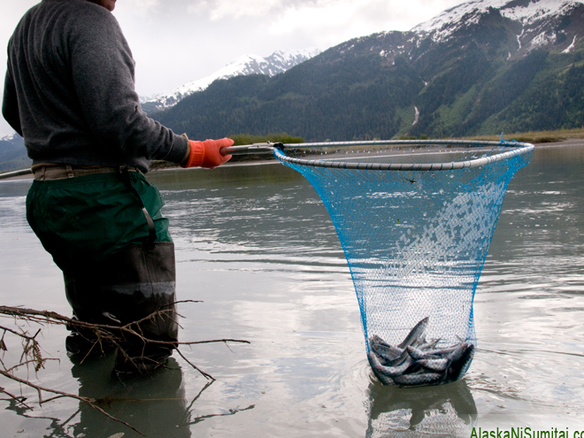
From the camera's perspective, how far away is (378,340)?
2.60m

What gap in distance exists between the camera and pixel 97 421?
7.16 feet

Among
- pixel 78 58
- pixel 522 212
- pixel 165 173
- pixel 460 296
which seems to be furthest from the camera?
pixel 165 173

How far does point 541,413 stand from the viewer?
212cm

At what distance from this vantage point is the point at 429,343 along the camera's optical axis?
2.67 meters

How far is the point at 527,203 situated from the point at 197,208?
7.67 metres

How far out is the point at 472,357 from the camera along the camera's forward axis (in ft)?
7.95

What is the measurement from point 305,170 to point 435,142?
59.9 inches

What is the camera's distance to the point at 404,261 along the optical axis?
121 inches

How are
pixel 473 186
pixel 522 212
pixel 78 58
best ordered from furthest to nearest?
pixel 522 212 > pixel 473 186 > pixel 78 58

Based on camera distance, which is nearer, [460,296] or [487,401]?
[487,401]

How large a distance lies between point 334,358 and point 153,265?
4.09 ft

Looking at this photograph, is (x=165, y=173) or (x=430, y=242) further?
(x=165, y=173)

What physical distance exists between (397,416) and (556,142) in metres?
40.6

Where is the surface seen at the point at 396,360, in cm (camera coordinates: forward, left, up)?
(248, -59, -79)

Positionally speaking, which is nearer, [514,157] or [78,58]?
[78,58]

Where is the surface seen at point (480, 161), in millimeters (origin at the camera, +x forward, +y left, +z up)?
(2184, -929, 283)

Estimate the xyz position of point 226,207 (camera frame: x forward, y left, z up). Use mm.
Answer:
(11317, 1644, 291)

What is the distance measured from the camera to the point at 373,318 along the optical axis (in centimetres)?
304

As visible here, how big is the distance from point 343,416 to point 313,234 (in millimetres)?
4951

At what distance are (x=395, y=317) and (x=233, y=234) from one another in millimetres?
4879

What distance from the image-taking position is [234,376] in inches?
102

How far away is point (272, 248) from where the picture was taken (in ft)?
20.7
